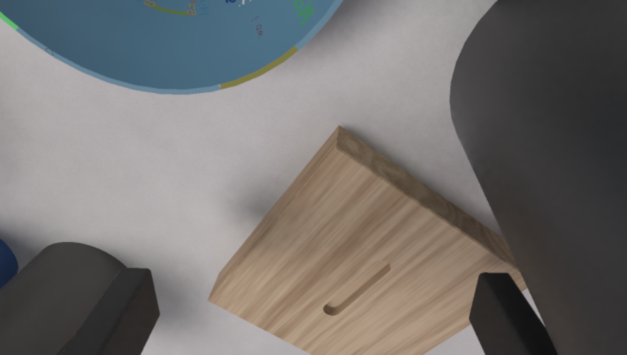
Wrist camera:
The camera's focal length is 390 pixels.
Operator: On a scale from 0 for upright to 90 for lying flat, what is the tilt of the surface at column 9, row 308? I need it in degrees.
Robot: 1°
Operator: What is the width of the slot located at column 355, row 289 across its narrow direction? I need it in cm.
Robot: 0.7 centimeters
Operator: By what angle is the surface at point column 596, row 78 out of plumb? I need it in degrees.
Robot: 0°
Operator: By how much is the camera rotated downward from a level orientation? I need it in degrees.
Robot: 58°
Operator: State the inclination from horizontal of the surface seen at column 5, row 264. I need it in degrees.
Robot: 85°
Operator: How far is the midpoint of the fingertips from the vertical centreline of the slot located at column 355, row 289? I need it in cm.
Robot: 2.8 centimeters
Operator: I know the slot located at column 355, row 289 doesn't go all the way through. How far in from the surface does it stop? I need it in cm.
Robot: 0.4 centimeters
